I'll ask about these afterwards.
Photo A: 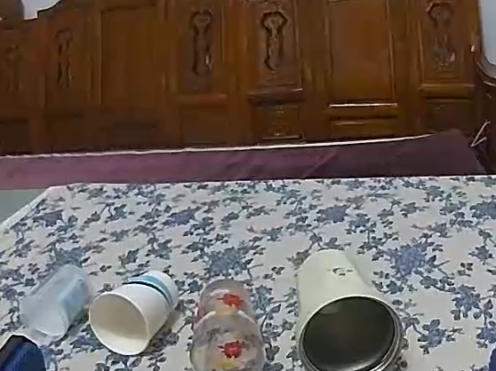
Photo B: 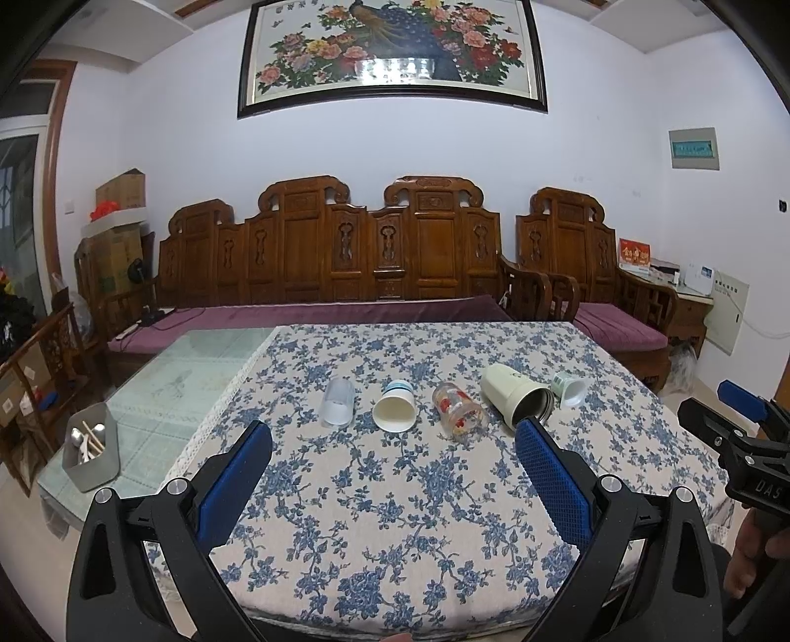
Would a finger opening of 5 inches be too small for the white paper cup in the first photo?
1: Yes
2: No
2: No

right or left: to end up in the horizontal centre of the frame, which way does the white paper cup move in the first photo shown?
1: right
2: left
1: right

